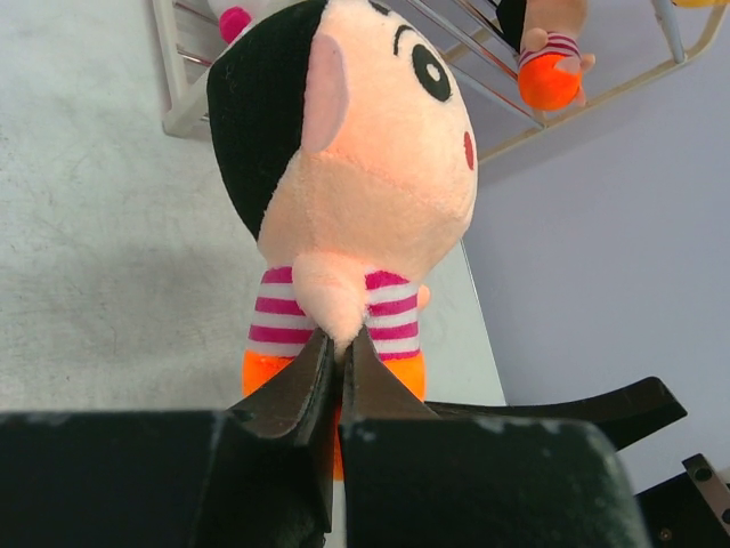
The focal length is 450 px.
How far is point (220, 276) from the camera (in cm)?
39.1
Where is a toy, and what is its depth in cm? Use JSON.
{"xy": [346, 153], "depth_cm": 12.9}
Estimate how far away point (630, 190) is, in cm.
65.3
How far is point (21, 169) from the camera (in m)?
0.30
